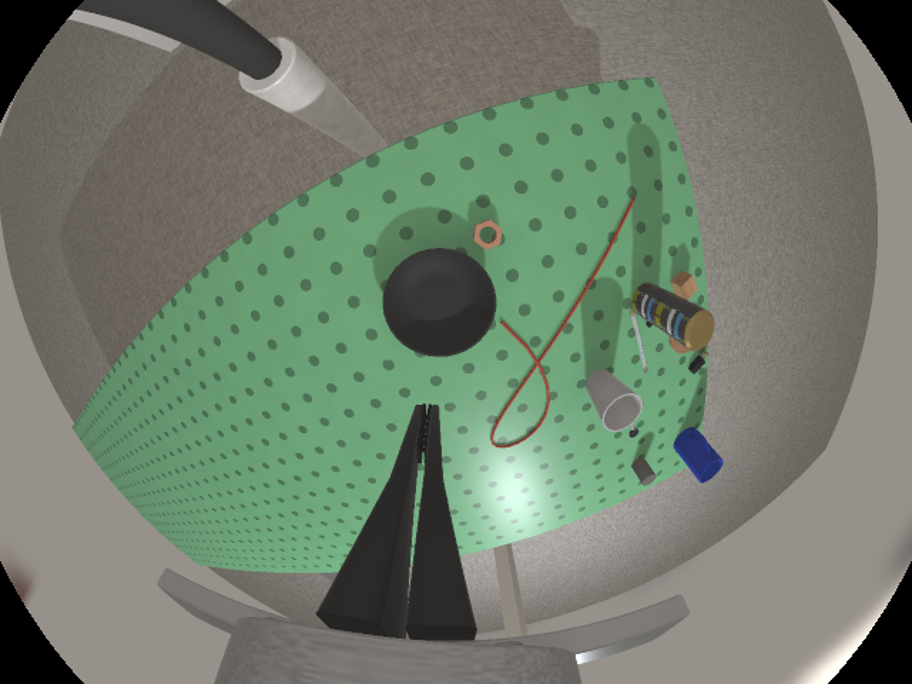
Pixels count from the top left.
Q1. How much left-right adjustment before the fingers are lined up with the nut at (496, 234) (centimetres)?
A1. It comes to 6.4 centimetres to the right.

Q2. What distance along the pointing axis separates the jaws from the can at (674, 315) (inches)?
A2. The can at (674, 315): 7.7 inches.

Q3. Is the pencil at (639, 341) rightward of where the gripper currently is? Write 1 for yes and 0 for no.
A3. 1

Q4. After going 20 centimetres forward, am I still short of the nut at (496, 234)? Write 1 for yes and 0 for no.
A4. 1

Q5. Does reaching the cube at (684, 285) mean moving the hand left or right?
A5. The cube at (684, 285)? right.

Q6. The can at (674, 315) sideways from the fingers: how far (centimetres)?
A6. About 27.9 centimetres to the right.

